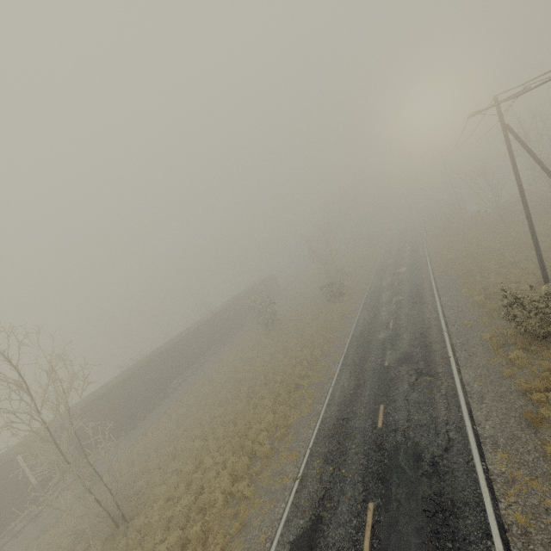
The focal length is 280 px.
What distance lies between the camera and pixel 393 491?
10.1m

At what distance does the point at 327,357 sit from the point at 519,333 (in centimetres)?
1245

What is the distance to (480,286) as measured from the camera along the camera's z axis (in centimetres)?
2114

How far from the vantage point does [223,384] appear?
92.3 feet

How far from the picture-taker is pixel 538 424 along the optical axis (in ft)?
32.1

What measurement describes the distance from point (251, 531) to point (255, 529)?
17 cm

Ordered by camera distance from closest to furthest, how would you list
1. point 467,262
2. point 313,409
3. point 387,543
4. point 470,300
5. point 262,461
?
point 387,543 < point 262,461 < point 313,409 < point 470,300 < point 467,262

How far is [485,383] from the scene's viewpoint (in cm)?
1300

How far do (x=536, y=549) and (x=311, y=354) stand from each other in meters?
18.1

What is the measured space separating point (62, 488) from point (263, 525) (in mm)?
20267

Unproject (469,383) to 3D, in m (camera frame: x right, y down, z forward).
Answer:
(9.44, 5.25, 13.40)

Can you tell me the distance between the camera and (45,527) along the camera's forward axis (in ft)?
60.3

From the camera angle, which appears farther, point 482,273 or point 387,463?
point 482,273

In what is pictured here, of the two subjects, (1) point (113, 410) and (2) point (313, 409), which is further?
(1) point (113, 410)

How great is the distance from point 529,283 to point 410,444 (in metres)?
15.5

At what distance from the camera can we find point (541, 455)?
923 centimetres

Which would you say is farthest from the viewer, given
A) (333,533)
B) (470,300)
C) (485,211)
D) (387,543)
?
(485,211)

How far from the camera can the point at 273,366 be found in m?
25.9

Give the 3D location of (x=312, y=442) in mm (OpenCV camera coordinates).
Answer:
(1912, 8752, 14398)

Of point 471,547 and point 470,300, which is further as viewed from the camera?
point 470,300
